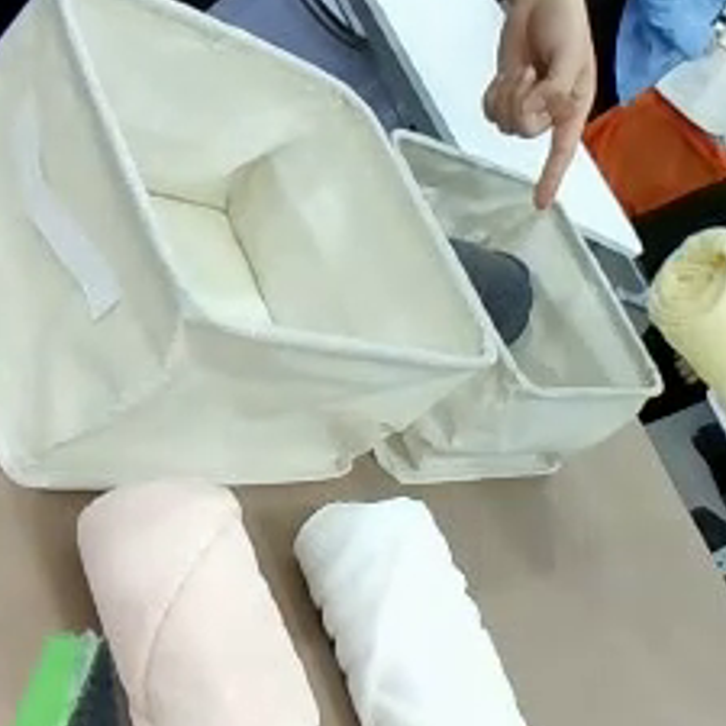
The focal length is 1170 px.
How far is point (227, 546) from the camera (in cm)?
49.4
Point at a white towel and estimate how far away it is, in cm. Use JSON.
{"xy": [433, 698], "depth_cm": 57.5}
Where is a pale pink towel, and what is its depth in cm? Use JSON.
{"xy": [211, 669], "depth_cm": 45.9}
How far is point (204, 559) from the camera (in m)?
0.481
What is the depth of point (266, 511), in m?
0.645
